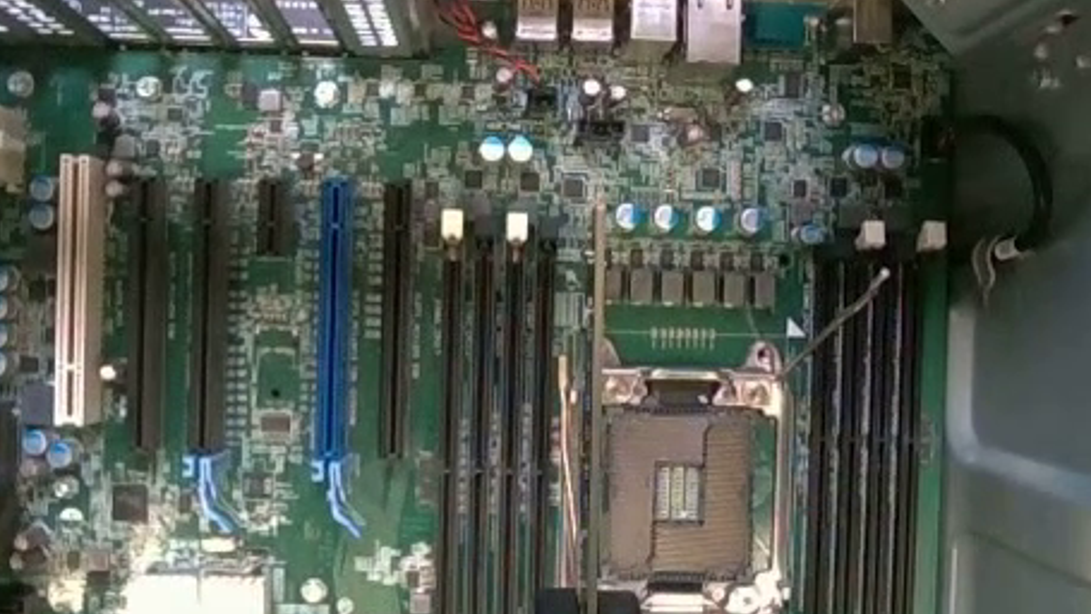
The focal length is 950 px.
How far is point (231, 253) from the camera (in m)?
0.312
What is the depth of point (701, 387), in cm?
31.7
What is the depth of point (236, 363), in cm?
31.3
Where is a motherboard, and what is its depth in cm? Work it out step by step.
Position in the image: (327, 312)
Edges: (23, 441), (938, 400)
Apparent span = sqrt((938 - 23)^2 + (441 - 400)^2) = 916 px
Real span ≈ 30.3 cm
Distance from the camera = focal length * real span / apparent span = 950 * 30.3 / 916 = 31.4 cm
